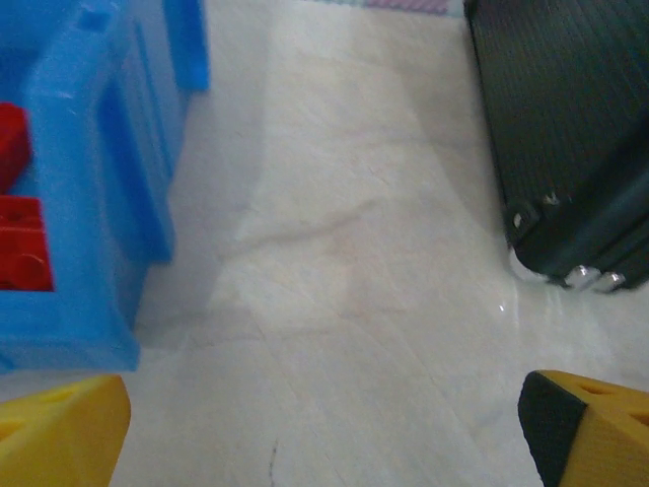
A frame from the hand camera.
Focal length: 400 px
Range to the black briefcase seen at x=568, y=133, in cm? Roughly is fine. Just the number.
17
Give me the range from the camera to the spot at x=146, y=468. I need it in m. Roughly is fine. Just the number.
0.14
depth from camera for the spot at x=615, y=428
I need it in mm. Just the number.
66
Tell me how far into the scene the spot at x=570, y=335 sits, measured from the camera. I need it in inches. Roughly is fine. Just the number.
8
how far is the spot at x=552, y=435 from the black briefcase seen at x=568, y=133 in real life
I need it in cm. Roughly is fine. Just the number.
14
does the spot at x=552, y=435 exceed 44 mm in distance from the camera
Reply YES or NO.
YES
